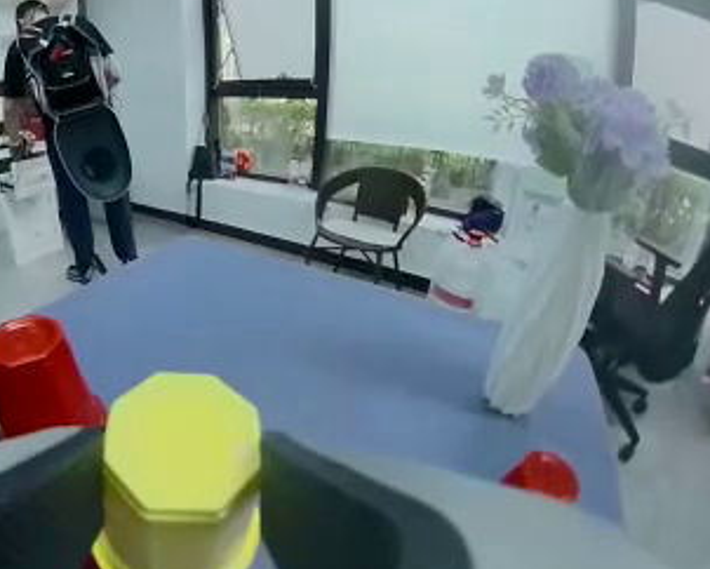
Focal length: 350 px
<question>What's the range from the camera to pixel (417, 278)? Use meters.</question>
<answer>2.228 meters or so.</answer>
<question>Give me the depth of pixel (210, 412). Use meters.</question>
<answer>Depth: 0.095 meters.</answer>
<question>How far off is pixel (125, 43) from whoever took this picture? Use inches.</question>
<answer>The camera is 79.3 inches from pixel (125, 43).</answer>
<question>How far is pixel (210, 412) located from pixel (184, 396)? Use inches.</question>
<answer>~0.4 inches</answer>
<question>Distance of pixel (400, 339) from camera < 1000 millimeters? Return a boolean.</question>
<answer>True</answer>
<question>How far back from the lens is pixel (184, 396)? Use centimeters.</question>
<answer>9.4 centimeters from the camera.</answer>
